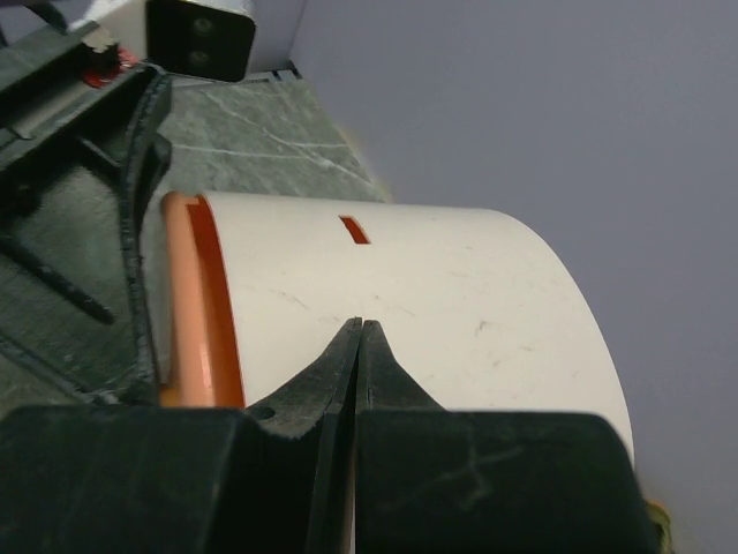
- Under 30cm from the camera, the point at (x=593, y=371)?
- yes
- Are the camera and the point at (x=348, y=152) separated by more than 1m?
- no
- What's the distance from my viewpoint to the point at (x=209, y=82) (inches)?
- around 20.6in
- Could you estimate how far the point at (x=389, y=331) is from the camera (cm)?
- around 16.0cm
